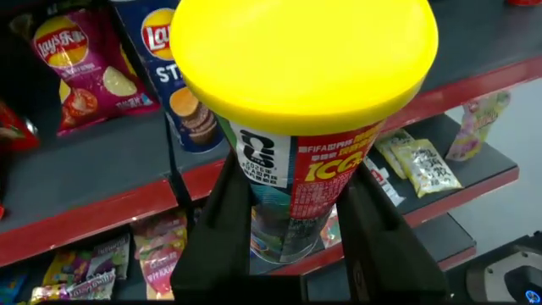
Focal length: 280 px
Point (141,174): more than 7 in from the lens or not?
yep
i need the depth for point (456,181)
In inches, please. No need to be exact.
about 30 in
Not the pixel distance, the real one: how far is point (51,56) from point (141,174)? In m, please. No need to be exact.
about 0.23 m
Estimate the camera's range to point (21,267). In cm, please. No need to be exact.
about 71 cm
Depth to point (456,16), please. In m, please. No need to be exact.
about 0.59 m
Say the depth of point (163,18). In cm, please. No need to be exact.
about 25 cm
